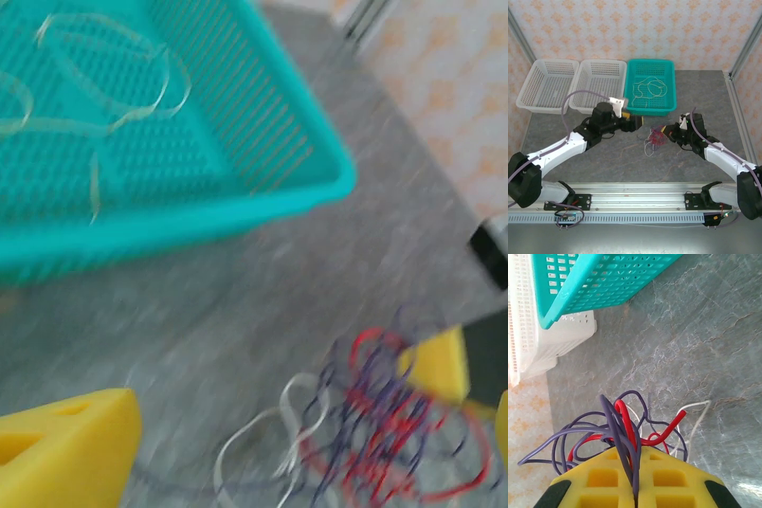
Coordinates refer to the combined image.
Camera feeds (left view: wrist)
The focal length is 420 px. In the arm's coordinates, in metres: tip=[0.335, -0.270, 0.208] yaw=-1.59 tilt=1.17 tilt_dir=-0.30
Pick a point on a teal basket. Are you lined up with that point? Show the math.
Teal basket: pixel (192, 216)
Going straight down, the gripper lands at: (128, 496)
Gap right in the picture ≈ -0.021 m, after correcting for the viewing angle (in raw pixels, the point is right of the landing spot)
Gap up in the picture ≈ 0.115 m
Picture right, in the arm's axes = (cos(yaw), sin(yaw)) = (cos(-1.59), sin(-1.59)) = (-0.019, -1.000)
Picture up, in the arm's axes = (-sin(yaw), cos(yaw)) = (1.000, -0.019)
Move = gap right · picture right + gap up · picture up = -0.021 · (-0.019, -1.000) + 0.115 · (1.000, -0.019) = (0.115, 0.019) m
New position = tip + move = (0.335, -0.270) + (0.115, 0.019) = (0.450, -0.251) m
Distance to move = √(0.115² + 0.019²) = 0.117 m
Lined up (within 0.02 m)? 0.117 ≥ 0.02, so no
